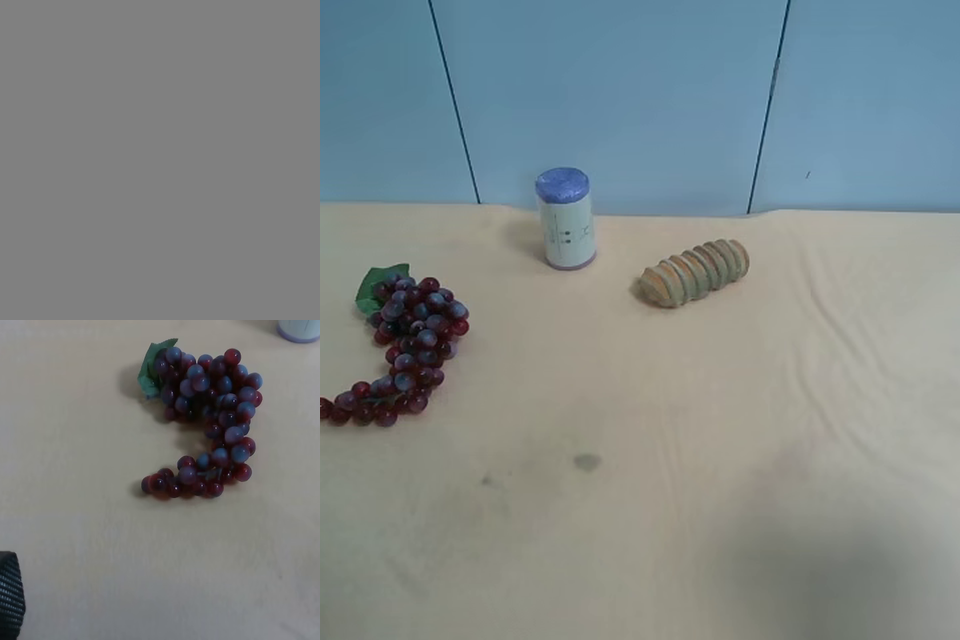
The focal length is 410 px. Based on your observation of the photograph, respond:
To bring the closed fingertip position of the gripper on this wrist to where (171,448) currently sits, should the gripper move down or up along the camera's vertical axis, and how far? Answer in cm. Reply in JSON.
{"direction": "up", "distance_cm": 6.4}

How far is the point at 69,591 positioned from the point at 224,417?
0.730 ft

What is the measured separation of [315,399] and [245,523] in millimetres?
200

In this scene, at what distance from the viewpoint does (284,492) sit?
425mm

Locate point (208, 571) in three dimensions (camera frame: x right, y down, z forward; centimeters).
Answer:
(4.5, 8.5, 37.6)

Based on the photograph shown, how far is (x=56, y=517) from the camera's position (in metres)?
0.401

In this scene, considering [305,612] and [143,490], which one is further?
[143,490]

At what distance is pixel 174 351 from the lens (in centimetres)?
45.5

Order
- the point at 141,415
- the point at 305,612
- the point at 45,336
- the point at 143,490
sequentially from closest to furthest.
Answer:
the point at 305,612 < the point at 143,490 < the point at 141,415 < the point at 45,336

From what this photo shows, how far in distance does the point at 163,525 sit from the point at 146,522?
0.69 inches

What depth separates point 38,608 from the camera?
35.3 cm

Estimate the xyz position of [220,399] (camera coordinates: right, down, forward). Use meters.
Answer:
(0.063, -0.084, 0.427)

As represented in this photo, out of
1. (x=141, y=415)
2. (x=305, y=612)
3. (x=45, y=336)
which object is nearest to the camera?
(x=305, y=612)

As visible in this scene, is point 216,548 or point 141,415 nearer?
point 216,548

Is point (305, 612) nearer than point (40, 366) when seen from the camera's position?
Yes

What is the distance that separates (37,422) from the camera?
46.6 cm

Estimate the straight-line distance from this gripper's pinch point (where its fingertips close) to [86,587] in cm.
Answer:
26.4

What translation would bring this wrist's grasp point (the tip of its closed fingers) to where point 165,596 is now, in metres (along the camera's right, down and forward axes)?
(0.000, 0.075, 0.242)

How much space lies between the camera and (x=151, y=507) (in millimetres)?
411

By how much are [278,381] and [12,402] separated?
1.067 feet

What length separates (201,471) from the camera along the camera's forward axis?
0.407 meters

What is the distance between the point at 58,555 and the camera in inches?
14.97

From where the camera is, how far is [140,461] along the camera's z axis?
441 mm

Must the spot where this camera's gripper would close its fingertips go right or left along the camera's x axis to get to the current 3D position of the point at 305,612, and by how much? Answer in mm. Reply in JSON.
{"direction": "right", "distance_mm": 123}

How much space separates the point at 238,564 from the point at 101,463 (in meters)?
0.177

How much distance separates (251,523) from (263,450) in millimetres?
95

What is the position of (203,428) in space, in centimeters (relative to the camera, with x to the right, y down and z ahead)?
(5.0, -5.9, 46.9)
